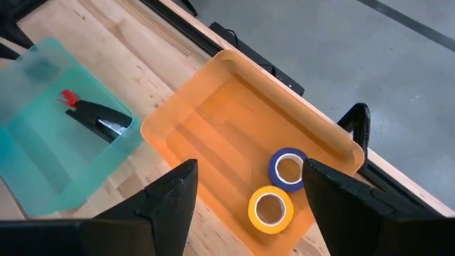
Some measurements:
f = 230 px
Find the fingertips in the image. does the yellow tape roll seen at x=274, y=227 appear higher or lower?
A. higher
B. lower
B
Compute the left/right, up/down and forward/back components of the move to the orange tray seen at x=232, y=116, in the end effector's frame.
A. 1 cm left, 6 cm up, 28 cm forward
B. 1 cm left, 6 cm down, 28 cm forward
B
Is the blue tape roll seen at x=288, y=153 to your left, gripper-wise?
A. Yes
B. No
B
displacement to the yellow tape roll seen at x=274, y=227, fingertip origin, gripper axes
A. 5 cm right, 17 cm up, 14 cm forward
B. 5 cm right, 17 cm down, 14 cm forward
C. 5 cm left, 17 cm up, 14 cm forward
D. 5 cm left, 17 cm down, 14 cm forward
B
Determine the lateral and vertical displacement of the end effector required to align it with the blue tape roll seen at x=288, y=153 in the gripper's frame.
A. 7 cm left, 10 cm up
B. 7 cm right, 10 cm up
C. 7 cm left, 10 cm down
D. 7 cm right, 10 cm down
D
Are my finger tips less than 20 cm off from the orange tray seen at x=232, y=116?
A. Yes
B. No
B
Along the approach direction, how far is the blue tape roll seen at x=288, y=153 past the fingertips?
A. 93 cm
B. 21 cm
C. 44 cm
B
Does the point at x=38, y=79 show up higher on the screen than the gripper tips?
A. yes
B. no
A
